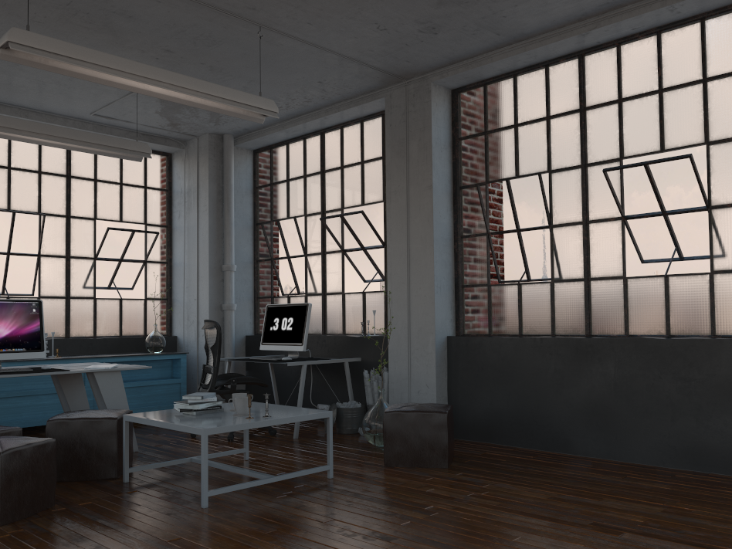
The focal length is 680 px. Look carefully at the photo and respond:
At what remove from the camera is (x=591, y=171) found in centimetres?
538

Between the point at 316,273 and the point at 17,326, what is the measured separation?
3.14 metres

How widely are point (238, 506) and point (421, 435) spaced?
58.8 inches

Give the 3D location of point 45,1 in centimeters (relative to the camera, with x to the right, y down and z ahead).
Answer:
(-219, -187, 478)

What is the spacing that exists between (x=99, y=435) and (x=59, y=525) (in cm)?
108

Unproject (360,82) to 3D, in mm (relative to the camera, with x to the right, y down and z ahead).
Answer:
(-53, -1781, 6398)

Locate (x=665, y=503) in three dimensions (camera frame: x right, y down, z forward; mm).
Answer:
(1675, 1284, 3778)

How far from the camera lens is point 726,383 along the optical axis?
446 cm

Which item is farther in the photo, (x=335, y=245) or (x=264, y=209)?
(x=264, y=209)

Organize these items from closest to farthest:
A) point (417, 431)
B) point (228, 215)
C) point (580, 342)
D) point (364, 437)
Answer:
point (417, 431) < point (580, 342) < point (364, 437) < point (228, 215)

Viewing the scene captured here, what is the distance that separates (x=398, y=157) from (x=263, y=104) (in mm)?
1717

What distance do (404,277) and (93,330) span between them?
12.5 ft

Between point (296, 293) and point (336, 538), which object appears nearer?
point (336, 538)

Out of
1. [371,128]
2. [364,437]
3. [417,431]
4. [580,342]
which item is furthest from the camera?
[371,128]

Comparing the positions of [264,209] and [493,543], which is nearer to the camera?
[493,543]

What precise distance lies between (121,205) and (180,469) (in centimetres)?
421

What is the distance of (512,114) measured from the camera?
5916 millimetres

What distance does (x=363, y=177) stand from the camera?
23.5ft

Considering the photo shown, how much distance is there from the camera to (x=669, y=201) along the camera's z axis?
4873 mm

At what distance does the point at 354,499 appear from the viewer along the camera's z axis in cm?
397

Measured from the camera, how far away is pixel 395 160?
641 cm

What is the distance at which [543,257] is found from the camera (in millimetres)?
5742

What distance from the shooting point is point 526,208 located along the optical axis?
224 inches
